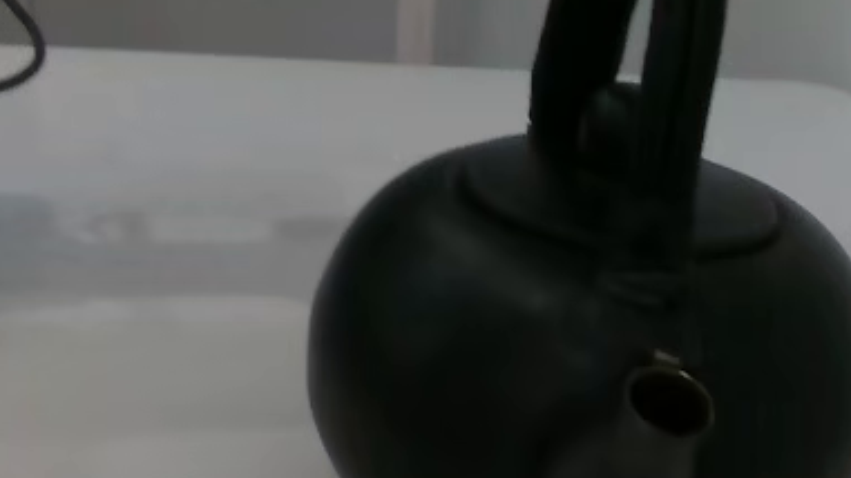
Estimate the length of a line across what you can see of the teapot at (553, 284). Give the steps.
Real size: about 11.7 cm
Opposite edges: (308, 363), (797, 206)
Apparent size = sqrt((797 - 308)^2 + (363 - 206)^2) = 514 px
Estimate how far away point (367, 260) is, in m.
0.29
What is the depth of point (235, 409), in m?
0.38
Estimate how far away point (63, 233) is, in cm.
47.3
